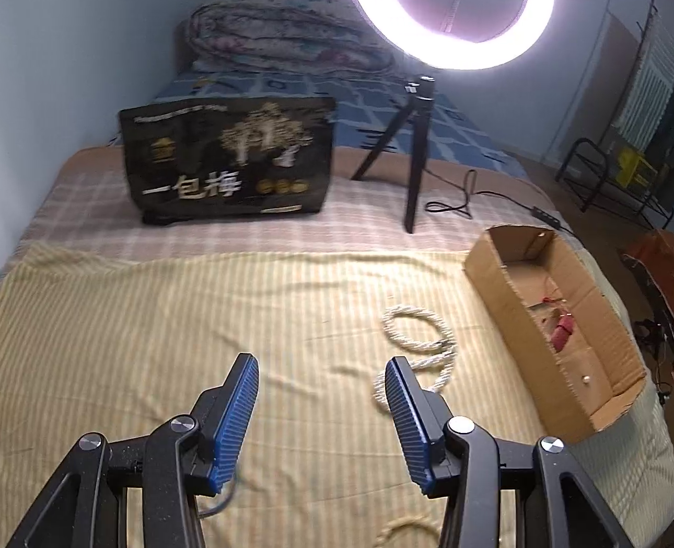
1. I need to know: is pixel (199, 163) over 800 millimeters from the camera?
nope
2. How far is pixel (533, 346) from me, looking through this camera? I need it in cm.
27.0 centimeters
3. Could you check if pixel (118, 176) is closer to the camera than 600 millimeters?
yep
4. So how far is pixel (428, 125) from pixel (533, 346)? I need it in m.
0.284 meters
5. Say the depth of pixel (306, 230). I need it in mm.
382 millimeters
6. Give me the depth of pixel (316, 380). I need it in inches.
10.2 inches
